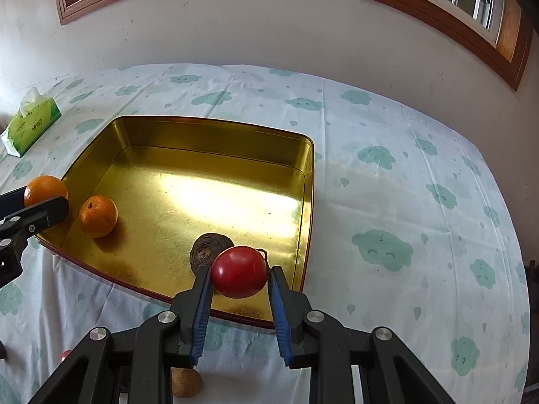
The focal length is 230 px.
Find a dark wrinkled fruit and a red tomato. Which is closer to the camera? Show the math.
Dark wrinkled fruit: at (208, 246), depth ≈ 17.2 cm
Red tomato: at (240, 270), depth ≈ 10.7 cm
Comparison: 10.7 < 17.2
Answer: red tomato
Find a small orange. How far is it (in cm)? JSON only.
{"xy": [97, 215], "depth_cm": 18.5}
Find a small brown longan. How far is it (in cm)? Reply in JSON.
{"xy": [187, 382], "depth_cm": 12.1}
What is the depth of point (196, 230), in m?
0.212
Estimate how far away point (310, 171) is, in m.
0.196
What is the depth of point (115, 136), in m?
0.252
